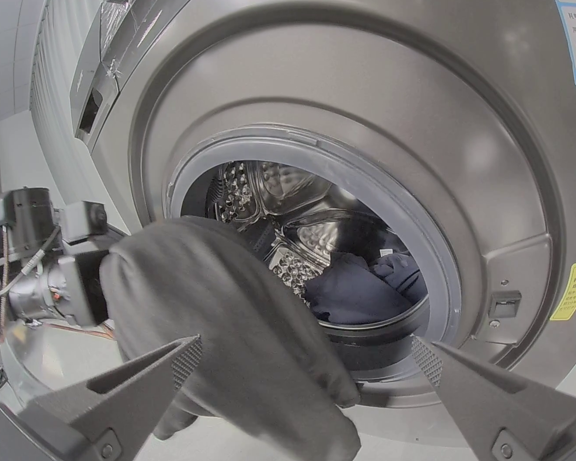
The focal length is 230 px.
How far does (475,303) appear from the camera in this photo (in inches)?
4.98

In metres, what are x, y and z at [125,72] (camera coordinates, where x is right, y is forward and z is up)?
(-0.153, 0.156, 0.143)

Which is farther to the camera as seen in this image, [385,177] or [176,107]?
[176,107]

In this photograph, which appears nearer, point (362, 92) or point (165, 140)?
point (362, 92)

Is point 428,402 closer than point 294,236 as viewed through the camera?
Yes

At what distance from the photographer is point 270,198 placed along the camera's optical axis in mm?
575

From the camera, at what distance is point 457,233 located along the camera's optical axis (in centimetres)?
11.3

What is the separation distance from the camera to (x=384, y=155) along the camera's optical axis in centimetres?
11.3

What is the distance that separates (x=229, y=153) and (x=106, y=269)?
0.379 feet

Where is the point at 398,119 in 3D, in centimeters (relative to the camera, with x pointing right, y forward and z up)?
(5.5, 9.9, 5.6)

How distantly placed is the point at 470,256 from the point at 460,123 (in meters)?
0.081

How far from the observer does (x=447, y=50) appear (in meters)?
0.066

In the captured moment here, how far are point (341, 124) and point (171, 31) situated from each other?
0.451 ft

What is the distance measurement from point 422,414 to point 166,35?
49.9cm

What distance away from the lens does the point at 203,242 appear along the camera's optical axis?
5.54 inches

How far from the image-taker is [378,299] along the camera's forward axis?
1.261 ft

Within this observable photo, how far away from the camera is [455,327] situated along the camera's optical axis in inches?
5.55
